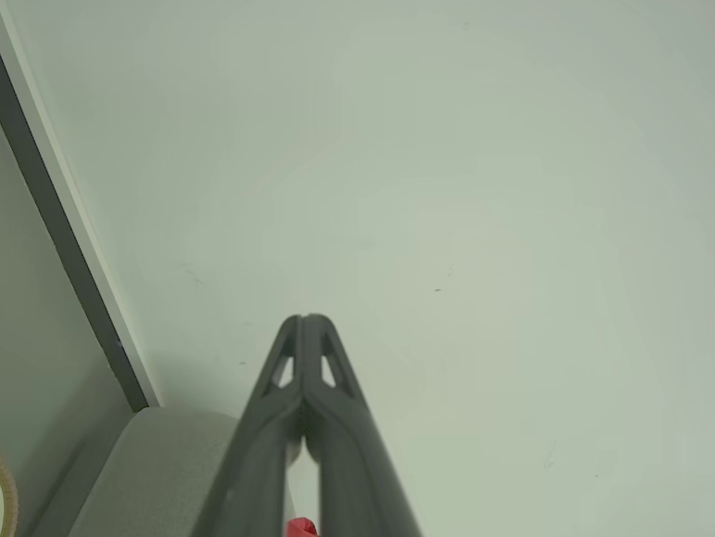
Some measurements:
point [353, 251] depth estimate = 68 centimeters
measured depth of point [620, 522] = 100 centimeters
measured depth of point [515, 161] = 64 centimeters
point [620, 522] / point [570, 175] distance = 83 centimeters
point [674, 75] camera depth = 60 centimeters
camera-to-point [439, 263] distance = 70 centimeters
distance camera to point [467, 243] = 69 centimeters
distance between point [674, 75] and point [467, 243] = 31 centimeters
